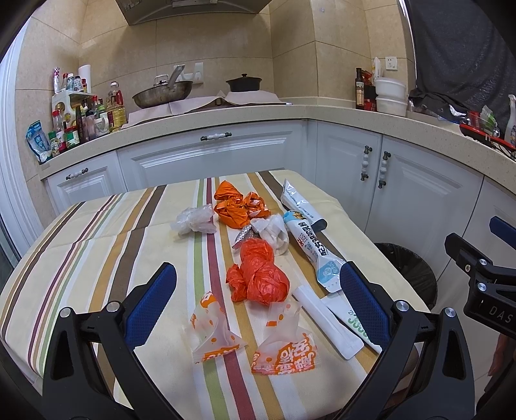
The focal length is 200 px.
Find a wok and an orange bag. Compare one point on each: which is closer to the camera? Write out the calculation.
Wok: at (165, 91), depth ≈ 67.5 cm
Orange bag: at (235, 212), depth ≈ 29.5 cm
Comparison: 29.5 < 67.5
Answer: orange bag
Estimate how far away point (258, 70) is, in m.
1.10
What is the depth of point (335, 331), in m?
0.14
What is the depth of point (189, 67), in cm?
88.3
